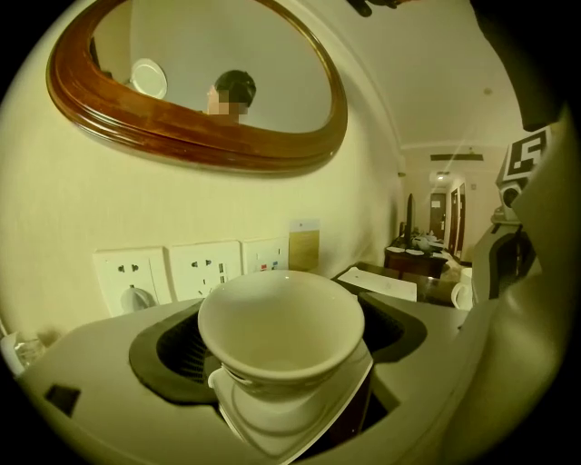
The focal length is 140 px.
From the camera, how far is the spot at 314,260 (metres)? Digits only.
0.321
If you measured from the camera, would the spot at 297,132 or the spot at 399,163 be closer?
spot at 297,132
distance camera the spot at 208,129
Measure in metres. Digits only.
0.127
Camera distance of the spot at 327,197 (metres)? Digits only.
0.335
